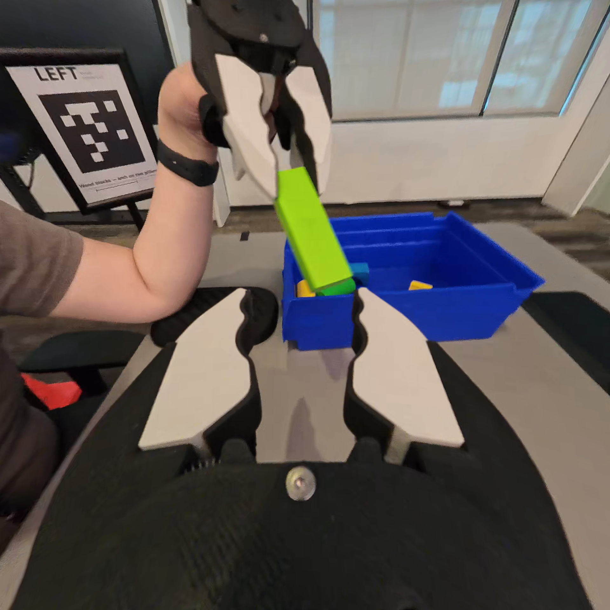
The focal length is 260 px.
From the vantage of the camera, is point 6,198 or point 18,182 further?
point 6,198

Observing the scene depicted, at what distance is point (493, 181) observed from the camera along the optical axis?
2636mm

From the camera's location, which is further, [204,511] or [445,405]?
[445,405]

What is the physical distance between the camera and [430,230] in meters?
0.450

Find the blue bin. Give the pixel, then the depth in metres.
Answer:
(445, 310), 0.303 metres

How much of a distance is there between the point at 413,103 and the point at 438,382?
3025 mm

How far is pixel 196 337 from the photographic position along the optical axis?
0.309 feet

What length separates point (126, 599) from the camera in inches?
1.47

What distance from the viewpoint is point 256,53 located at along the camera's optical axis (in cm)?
17.6

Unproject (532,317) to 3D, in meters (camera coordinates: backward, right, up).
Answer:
(-0.381, 0.338, -0.019)

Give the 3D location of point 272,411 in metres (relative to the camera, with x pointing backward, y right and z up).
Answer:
(-0.285, -0.037, -0.119)

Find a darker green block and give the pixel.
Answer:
(340, 288)

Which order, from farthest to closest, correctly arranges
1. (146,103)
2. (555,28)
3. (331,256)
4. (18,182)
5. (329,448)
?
1. (555,28)
2. (18,182)
3. (146,103)
4. (329,448)
5. (331,256)

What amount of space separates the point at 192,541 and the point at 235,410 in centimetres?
2.8

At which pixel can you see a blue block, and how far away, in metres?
(360, 270), 0.434 metres

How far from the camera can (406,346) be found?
90 mm

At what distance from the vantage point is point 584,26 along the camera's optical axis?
1.992 metres

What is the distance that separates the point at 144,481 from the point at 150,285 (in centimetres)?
34.5

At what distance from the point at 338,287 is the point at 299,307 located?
0.236 feet

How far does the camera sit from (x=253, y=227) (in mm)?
2430
